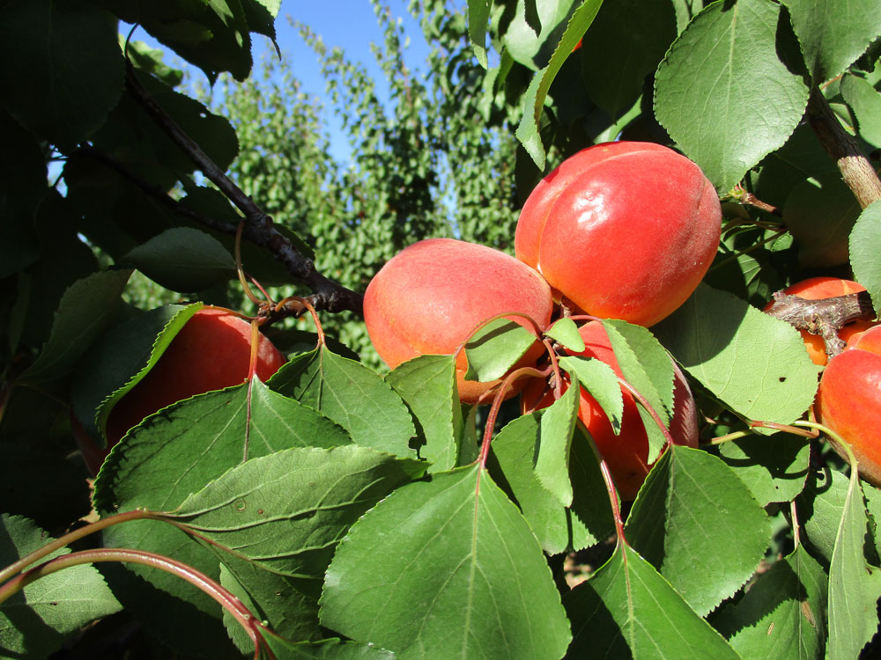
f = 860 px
the ripe apricot on branch at column 622, row 230 or the green leaf at column 292, row 504 in front - the green leaf
distant one of the apricot at column 187, row 373, the dark brown branch at column 251, row 212 - the dark brown branch
the spot at pixel column 316, row 432 z-depth - 0.203 m
the spot at pixel column 285, row 428 depth estimate - 0.205 m
deeper of the spot at pixel column 824, row 1 and the spot at pixel column 629, row 11 - the spot at pixel column 629, row 11
spatial distance the apricot at column 187, row 373 to the ripe apricot on branch at column 622, row 230 - 0.119 m
